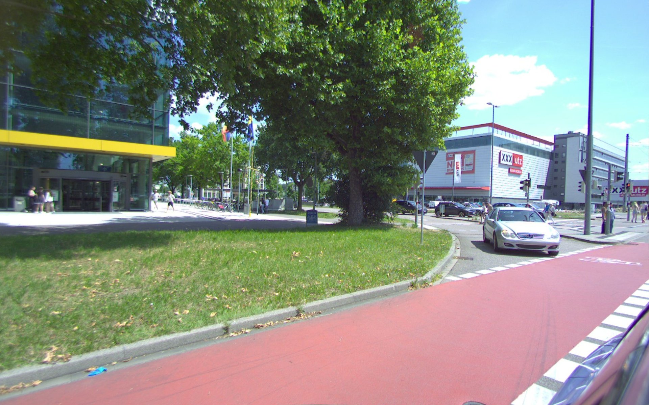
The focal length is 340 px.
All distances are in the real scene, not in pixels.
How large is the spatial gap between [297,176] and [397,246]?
31.9 metres

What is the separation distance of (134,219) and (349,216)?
13.9m

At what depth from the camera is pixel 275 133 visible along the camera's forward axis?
14760mm

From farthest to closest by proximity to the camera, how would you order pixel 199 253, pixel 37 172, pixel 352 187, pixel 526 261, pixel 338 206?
pixel 37 172, pixel 338 206, pixel 352 187, pixel 526 261, pixel 199 253

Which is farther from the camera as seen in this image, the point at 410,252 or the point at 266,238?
the point at 266,238

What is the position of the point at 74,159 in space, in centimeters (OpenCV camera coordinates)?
(-1842, -282, 2519)

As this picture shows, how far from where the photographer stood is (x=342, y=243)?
8.97m

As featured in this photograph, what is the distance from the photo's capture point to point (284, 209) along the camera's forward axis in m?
36.3

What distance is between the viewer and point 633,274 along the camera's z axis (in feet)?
23.3

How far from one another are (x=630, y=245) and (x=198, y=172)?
5668cm

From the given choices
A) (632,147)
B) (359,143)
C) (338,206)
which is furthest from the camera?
(632,147)

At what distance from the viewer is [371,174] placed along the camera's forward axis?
1565cm

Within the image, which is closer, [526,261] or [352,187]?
[526,261]

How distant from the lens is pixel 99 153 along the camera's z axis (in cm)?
2611

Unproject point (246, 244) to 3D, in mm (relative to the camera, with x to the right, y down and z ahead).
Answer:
(-1863, 1124, 8548)

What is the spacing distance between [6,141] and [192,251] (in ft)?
74.7

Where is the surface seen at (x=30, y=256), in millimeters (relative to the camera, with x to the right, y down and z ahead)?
(-5708, 1103, 6615)

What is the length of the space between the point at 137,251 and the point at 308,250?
369 centimetres

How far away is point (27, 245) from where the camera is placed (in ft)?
25.3

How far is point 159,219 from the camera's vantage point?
72.7ft

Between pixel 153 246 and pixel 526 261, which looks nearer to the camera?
pixel 153 246

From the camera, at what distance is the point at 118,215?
22.9 m

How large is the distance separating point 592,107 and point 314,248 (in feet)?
55.4
